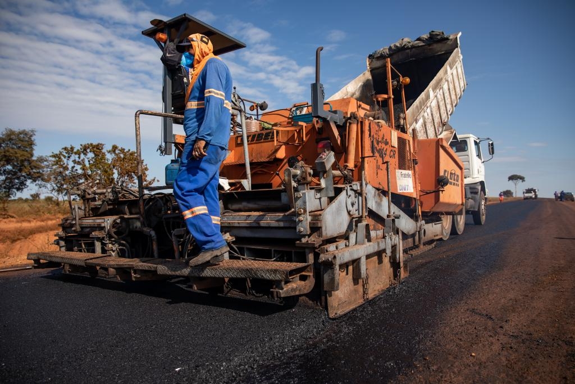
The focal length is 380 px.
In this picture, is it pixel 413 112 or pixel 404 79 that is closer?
pixel 404 79

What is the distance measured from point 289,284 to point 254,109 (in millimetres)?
3199

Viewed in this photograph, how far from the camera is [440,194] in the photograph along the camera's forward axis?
21.2 ft

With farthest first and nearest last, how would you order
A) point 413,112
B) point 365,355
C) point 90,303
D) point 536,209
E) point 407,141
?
1. point 536,209
2. point 413,112
3. point 407,141
4. point 90,303
5. point 365,355

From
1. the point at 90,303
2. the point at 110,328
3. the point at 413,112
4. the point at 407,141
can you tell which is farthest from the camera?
the point at 413,112

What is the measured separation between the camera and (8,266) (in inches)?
265

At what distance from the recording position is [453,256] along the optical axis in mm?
6176

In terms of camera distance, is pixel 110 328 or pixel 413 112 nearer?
pixel 110 328

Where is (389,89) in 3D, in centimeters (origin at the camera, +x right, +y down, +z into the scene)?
(140, -140, 520)

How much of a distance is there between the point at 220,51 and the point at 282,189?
2585 millimetres

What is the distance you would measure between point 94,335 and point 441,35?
8.65 meters

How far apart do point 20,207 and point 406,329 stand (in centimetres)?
1998

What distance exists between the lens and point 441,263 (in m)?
5.59

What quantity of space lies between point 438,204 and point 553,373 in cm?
431

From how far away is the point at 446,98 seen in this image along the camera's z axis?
27.0ft

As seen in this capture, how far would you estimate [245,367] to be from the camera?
2510mm

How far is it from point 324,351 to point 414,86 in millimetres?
7706

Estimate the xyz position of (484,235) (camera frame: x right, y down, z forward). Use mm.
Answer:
(4526, 1004, 8742)

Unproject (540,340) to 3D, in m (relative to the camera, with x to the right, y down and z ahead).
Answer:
(1.87, 1.10, 2.82)

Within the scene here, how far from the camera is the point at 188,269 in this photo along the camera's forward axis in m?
3.39

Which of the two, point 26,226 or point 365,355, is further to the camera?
point 26,226

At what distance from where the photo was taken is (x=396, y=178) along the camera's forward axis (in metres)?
5.11

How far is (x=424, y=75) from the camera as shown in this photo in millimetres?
8883
